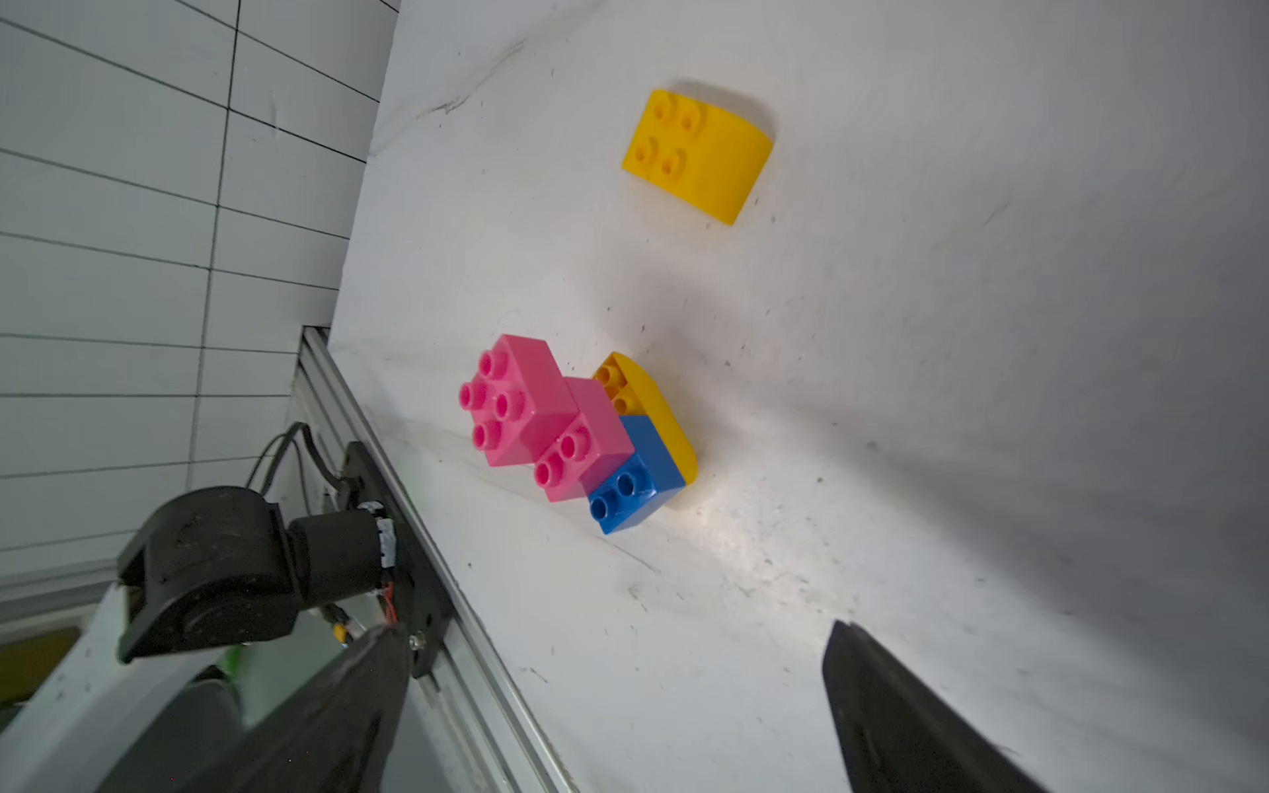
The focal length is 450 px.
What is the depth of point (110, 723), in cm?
27.9
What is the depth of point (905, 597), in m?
0.140
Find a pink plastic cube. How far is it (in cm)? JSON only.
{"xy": [592, 447], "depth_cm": 15.3}
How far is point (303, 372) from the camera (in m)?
0.541
